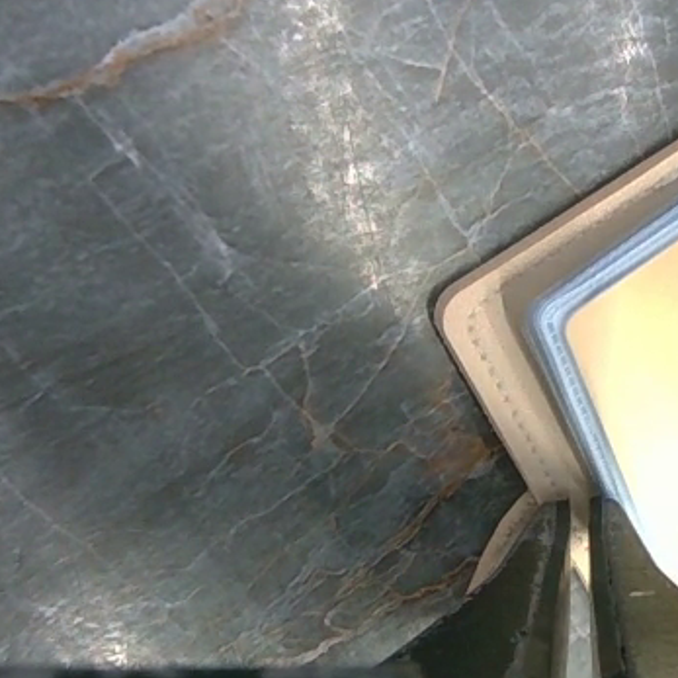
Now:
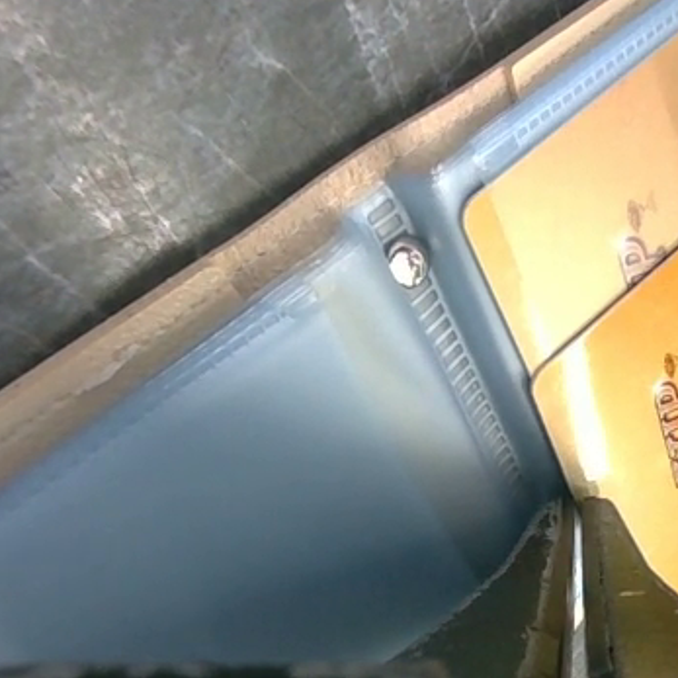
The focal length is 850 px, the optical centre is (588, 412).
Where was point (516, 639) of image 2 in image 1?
on the gripper
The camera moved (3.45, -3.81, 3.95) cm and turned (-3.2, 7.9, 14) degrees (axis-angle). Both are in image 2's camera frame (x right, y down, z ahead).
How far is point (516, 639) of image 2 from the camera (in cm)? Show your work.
In image 1: it moves with the camera, so can't triangulate
Depth by eye ≈ 8.5 cm
